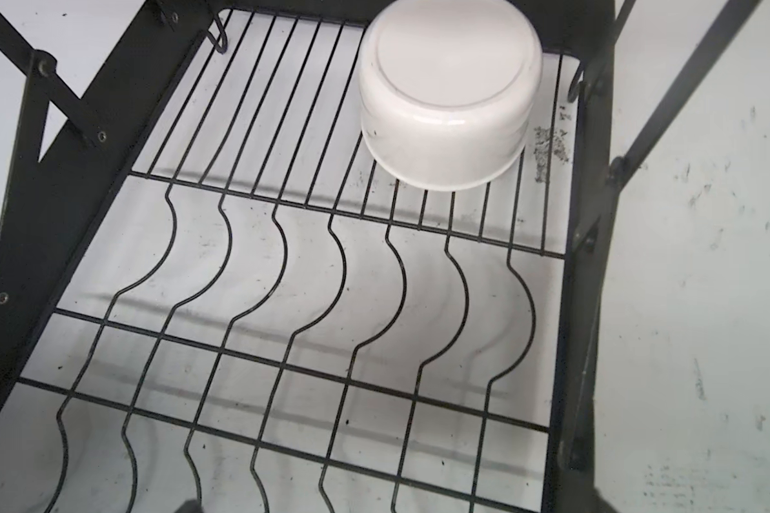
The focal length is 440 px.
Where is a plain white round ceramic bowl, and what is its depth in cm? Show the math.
Position in the image: (452, 44)
Opposite edges: (359, 88), (537, 88)
Apparent span = 537 - 359 = 178 px
Physical span ≈ 9.3 cm
Distance from the camera = focal length · physical span / apparent span = 440 · 9.3 / 178 = 23.0 cm
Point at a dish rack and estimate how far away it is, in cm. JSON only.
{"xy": [241, 326], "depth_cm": 24.6}
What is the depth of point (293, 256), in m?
0.261
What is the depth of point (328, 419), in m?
0.225
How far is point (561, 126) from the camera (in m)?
0.302
